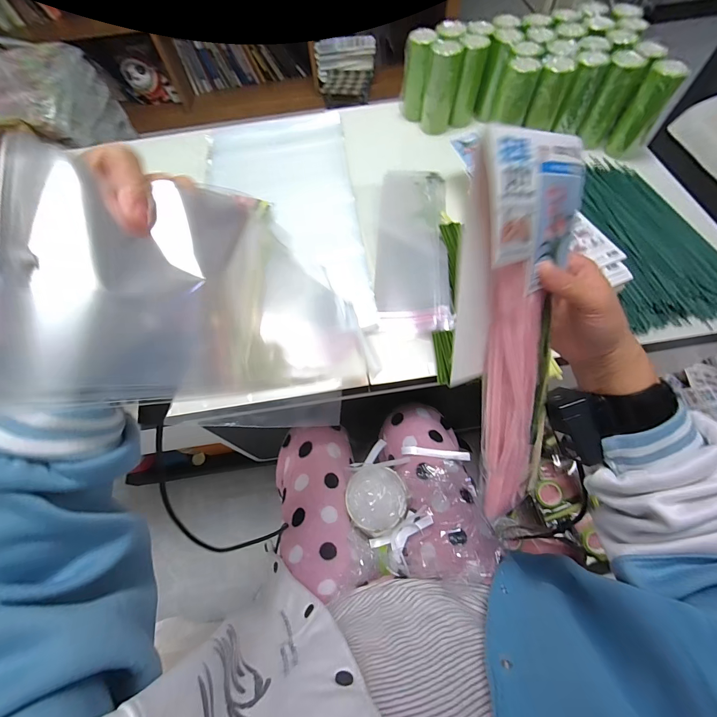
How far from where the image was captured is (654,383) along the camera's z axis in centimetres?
27.4

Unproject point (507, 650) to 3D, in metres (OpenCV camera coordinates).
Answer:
(0.137, 0.268, 0.304)

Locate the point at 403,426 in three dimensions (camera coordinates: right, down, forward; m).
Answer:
(0.080, 0.122, 0.595)

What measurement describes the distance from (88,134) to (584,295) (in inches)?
68.12

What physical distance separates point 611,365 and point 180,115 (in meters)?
2.368

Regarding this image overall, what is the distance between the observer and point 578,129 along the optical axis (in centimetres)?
71.9

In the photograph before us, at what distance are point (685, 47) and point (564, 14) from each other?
0.868 meters

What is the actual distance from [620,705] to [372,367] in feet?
1.279

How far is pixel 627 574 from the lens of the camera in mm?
284

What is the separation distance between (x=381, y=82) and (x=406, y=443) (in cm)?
213.9

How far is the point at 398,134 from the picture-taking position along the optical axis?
785 millimetres

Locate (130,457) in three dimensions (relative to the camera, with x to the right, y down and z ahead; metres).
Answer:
(-0.177, 0.077, 0.257)

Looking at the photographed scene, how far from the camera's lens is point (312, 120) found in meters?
0.827

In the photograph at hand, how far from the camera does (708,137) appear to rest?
1.100 metres

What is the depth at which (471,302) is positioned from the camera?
9.09 inches

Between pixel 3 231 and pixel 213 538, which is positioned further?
pixel 213 538

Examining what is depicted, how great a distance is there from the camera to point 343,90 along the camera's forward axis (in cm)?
166.4

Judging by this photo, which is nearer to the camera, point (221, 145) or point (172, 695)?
point (172, 695)

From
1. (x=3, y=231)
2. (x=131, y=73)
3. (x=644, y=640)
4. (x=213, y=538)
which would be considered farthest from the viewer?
(x=131, y=73)

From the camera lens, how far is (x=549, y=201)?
0.747 feet

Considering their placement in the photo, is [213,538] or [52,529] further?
[213,538]

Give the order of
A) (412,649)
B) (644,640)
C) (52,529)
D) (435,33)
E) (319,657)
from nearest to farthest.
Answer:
(52,529), (644,640), (319,657), (412,649), (435,33)

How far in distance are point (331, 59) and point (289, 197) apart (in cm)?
162.0
